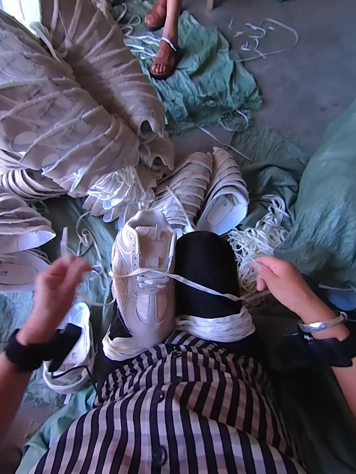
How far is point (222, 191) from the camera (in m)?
0.696
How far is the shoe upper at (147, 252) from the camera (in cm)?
35.3
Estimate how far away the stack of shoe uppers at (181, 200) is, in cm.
72.1
